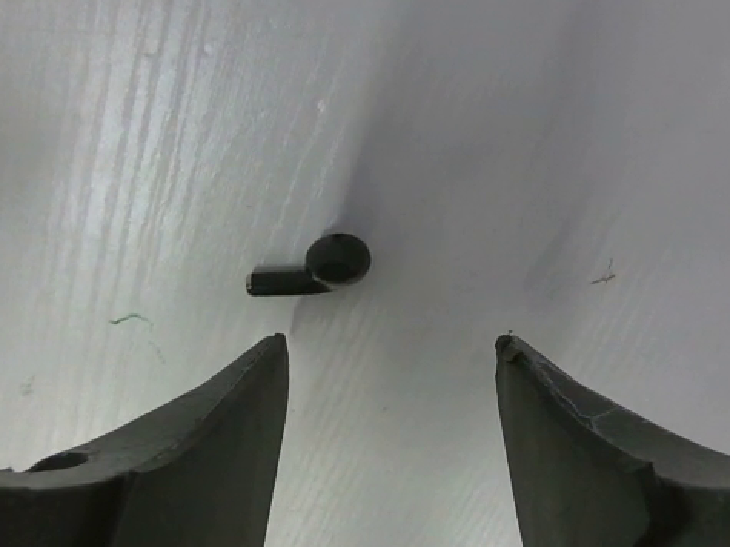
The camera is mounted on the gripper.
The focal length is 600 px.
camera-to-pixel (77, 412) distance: 174 millimeters.
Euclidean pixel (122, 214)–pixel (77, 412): 63 millimeters.
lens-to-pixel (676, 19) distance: 128 millimeters.
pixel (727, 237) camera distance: 148 millimeters.
